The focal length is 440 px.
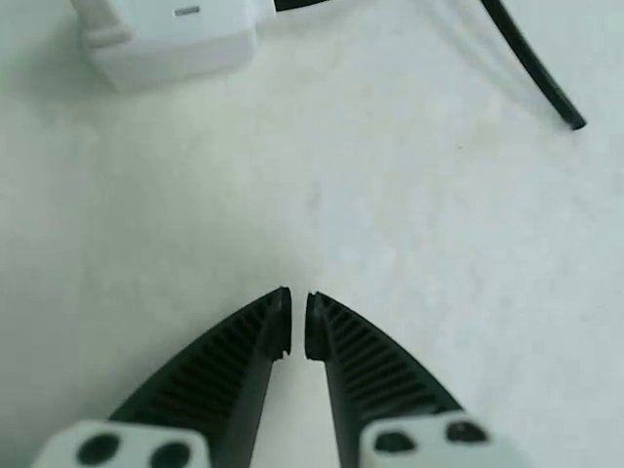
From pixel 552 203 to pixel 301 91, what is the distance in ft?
0.329

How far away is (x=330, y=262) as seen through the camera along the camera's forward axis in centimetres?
15.2

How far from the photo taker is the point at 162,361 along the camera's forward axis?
0.470 feet

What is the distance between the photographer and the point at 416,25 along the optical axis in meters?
0.165

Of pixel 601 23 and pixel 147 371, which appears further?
pixel 601 23

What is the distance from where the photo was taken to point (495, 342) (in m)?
0.154

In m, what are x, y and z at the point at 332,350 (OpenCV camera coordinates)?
(0.003, 0.028, 0.105)

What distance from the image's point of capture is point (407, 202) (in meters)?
0.157

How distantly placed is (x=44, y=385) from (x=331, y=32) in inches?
6.07

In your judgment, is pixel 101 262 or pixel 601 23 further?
pixel 601 23

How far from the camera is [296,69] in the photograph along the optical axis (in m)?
0.160

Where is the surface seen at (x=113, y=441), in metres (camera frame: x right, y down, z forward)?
(-0.035, 0.035, 0.074)

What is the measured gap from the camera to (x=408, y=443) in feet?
0.246

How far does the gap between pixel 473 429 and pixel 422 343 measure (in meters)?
0.074

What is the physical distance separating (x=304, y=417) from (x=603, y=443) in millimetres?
106

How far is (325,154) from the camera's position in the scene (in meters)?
0.157

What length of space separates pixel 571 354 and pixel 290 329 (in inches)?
4.03

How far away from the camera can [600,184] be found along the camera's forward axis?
164mm

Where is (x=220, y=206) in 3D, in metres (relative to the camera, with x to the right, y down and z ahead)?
(-0.034, -0.010, 0.152)

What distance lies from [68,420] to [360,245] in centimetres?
10.9
